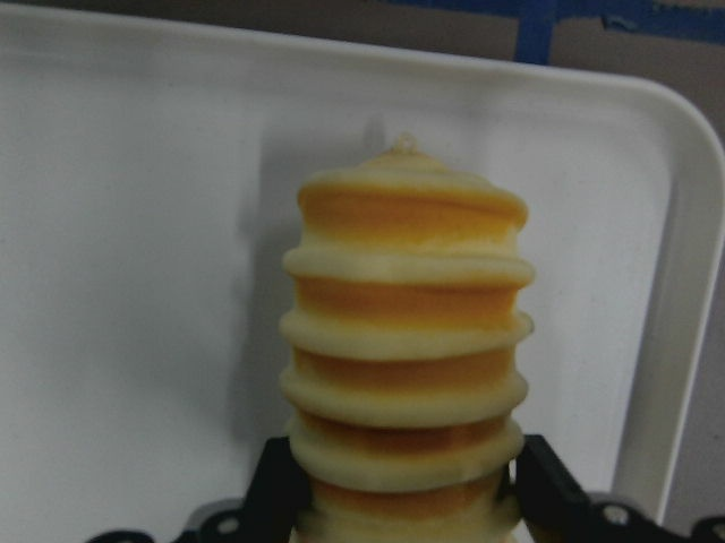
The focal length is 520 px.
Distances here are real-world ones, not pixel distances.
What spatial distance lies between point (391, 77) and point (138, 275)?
0.093 meters

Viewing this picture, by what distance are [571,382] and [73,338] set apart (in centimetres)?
15.3

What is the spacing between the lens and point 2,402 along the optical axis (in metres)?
0.161

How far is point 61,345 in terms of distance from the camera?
0.158 metres

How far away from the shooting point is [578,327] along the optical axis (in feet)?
0.526

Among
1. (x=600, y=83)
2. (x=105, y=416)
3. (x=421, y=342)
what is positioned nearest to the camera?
(x=421, y=342)

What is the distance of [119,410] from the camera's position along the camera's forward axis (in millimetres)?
162

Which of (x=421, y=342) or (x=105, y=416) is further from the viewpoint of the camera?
(x=105, y=416)

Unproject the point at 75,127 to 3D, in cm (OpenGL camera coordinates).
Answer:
(-8.4, 4.0, -14.8)

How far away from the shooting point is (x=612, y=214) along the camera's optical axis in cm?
15.5

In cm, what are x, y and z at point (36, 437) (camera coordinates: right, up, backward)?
(-10.4, -5.3, -16.3)

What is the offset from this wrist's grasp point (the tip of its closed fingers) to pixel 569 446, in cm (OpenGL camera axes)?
(5.3, 0.3, -0.7)

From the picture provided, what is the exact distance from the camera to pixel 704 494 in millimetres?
172

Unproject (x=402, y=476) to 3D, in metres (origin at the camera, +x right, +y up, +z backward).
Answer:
(0.008, -0.048, -0.120)

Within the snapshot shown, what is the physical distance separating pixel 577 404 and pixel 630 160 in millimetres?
76

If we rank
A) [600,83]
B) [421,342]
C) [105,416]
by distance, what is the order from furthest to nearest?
[105,416] > [600,83] > [421,342]

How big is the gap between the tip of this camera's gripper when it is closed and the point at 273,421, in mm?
43

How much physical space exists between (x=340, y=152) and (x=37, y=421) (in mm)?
125

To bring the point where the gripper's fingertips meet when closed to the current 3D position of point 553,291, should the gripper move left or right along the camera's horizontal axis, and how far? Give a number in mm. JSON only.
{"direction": "right", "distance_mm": 45}

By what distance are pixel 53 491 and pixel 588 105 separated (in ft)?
0.659

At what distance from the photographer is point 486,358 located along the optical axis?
12.2 centimetres

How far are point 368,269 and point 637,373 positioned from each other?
0.101 meters

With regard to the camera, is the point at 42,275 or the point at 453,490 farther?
the point at 42,275

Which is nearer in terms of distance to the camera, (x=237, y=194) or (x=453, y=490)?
(x=453, y=490)

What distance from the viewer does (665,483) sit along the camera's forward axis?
0.520 feet

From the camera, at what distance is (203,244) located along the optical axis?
0.154 m
